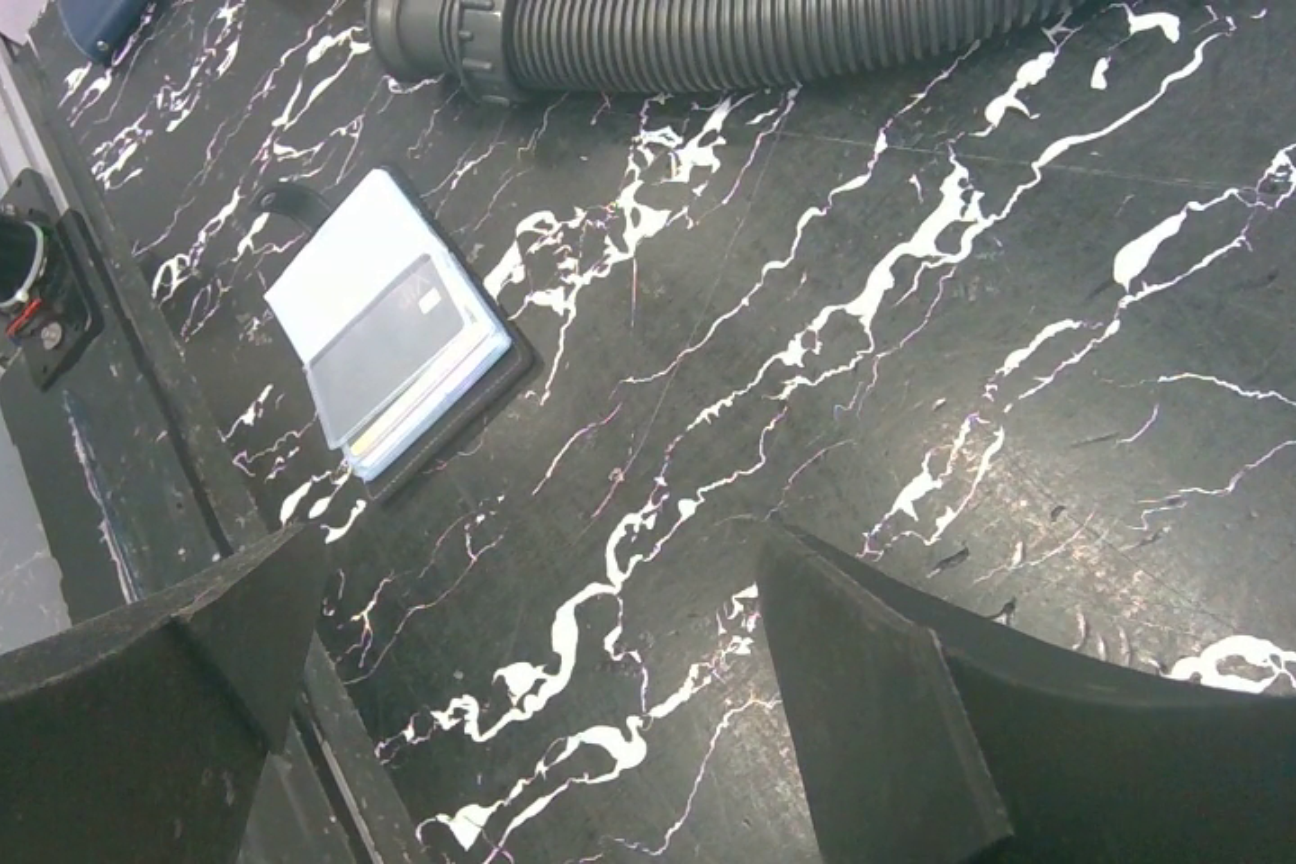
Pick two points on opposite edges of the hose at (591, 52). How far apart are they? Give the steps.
Physical span ≈ 24.8 cm
Edges: (377, 52), (951, 52)
Span in pixels = 951 - 377 = 574 px
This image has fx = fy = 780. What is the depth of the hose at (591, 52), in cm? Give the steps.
Distance = focal length * physical span / span in pixels = 780 * 24.8 / 574 = 33.7 cm
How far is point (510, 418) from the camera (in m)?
0.34
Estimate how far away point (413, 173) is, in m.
0.40
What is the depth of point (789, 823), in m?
0.26
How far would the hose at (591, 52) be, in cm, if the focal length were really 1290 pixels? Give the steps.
Distance = focal length * physical span / span in pixels = 1290 * 24.8 / 574 = 55.7 cm
